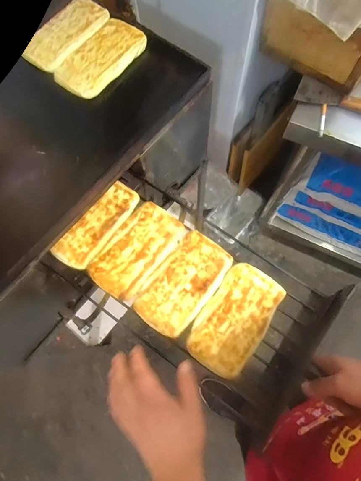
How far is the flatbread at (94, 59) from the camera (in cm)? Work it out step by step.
Edges: (66, 90), (136, 27)
True size ≈ 17.1 cm
Size in pixels = √((136 - 66)² + (90 - 27)²) = 94 px
Focal length ≈ 290 px
Distance from the camera = focal length × true size / size in pixels = 290 × 17.1 / 94 = 52.8 cm
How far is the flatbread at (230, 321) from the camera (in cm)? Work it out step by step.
Edges: (266, 274), (204, 366)
True size ≈ 17.2 cm
Size in pixels = √((266 - 204)² + (366 - 274)²) = 111 px
Distance from the camera = focal length × true size / size in pixels = 290 × 17.2 / 111 = 44.9 cm
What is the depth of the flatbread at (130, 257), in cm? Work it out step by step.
Edges: (168, 213), (103, 290)
True size ≈ 17.0 cm
Size in pixels = √((168 - 103)² + (290 - 213)²) = 101 px
Distance from the camera = focal length × true size / size in pixels = 290 × 17.0 / 101 = 48.8 cm
